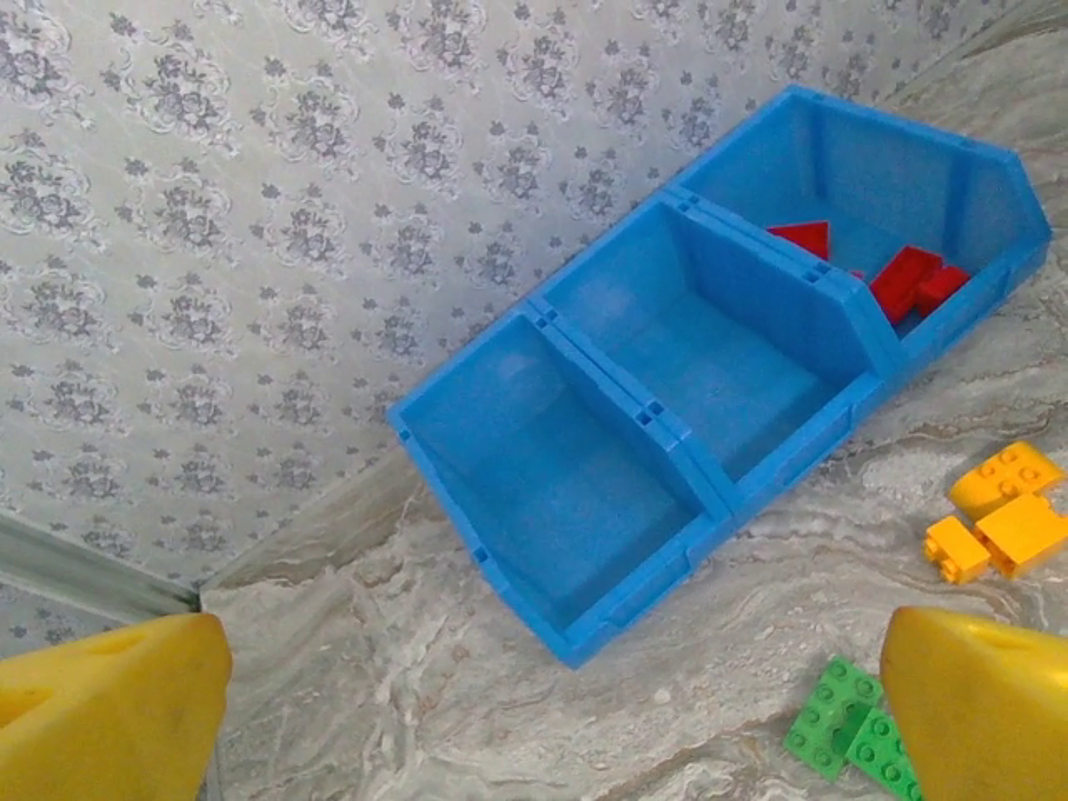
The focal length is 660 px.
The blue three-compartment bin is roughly 25 cm across.
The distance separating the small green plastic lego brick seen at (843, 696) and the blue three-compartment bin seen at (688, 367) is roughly 29 cm.
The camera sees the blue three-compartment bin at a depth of 59 cm.
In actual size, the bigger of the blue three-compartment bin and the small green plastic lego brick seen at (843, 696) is the blue three-compartment bin.
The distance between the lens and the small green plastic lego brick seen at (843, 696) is 39 cm.
